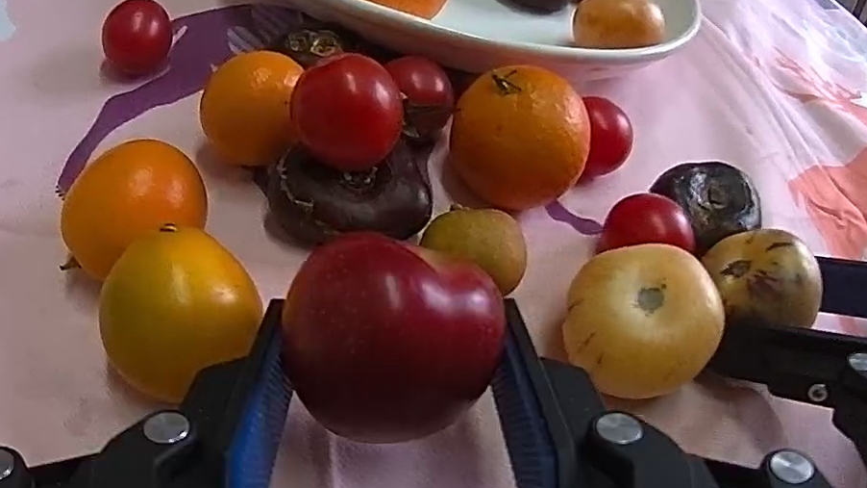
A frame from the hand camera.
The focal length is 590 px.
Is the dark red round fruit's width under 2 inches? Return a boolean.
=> true
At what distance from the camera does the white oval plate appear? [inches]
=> I'd say 7.9 inches.
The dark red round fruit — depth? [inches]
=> It's about 3.6 inches away.
